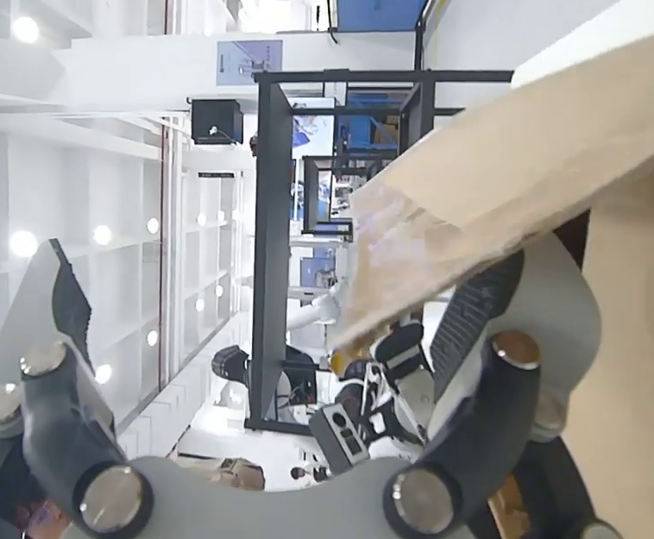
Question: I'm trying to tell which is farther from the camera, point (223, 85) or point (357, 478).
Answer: point (223, 85)

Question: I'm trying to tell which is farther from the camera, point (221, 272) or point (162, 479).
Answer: point (221, 272)

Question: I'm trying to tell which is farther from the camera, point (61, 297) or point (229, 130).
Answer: point (229, 130)

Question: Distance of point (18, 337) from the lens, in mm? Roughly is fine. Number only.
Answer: 84

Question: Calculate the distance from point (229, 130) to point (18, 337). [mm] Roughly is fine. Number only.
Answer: 3891

